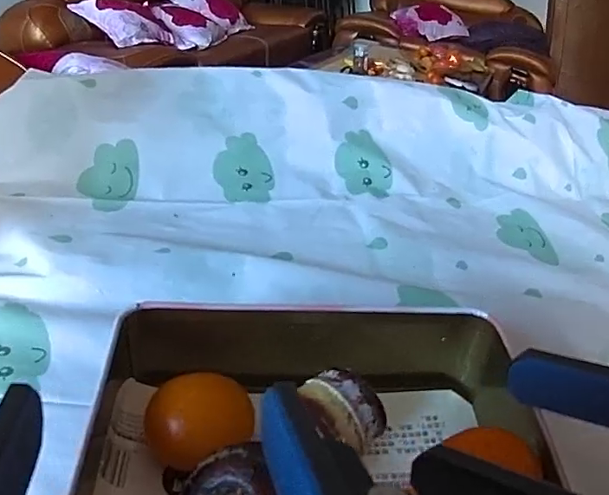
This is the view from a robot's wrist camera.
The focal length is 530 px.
Find the depth of the spot at <104, 22>. I need it in inches. A rough figure will do. 86 inches
dist the spot at <505, 105> to the spot at <249, 460> (inches)? A rough figure will do. 16 inches
the camera and the spot at <505, 105> less than 11 inches apart? No
From where the camera stands, is the spot at <54, 66> or the spot at <539, 406> closer? The spot at <539, 406>
The spot at <39, 100> is how far from the camera (inches)? A rough figure will do. 14 inches
Would the spot at <249, 460> be more than 10 inches from the camera in this shot? No
